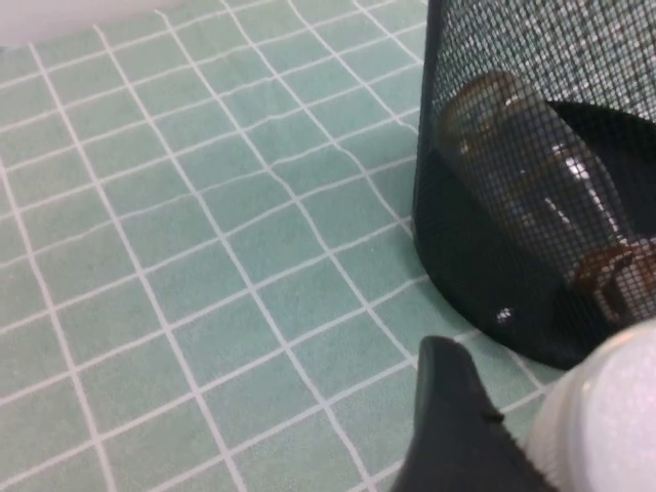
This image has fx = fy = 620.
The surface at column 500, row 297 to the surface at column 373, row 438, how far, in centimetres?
9.1 centimetres
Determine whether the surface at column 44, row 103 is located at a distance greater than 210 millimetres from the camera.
Yes
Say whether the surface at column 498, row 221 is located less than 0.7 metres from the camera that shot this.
Yes
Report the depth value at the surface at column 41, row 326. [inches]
12.7 inches
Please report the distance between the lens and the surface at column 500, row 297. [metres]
0.302 metres
